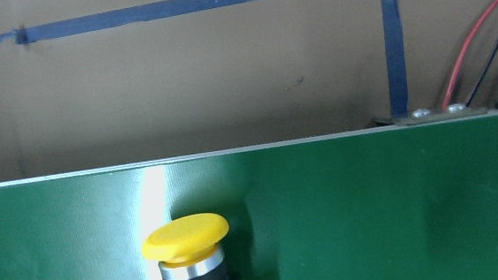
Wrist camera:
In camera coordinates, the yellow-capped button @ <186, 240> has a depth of 17cm.
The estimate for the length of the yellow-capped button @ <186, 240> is 4cm.
